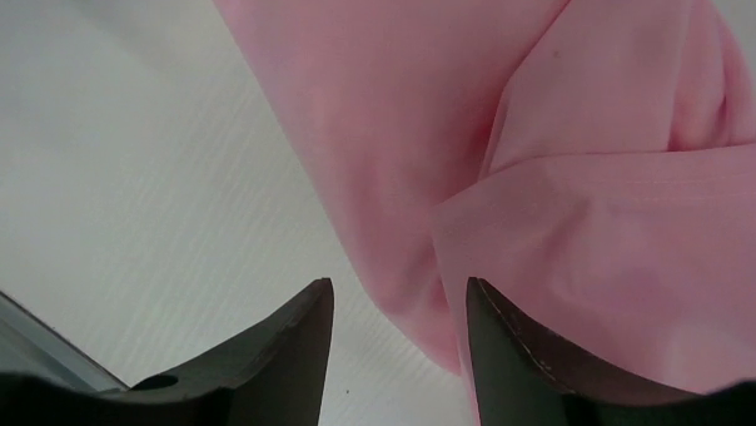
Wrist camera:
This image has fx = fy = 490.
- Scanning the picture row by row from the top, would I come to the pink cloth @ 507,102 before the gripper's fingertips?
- yes
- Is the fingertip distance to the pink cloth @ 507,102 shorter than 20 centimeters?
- yes
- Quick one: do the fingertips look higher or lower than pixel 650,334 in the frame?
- higher
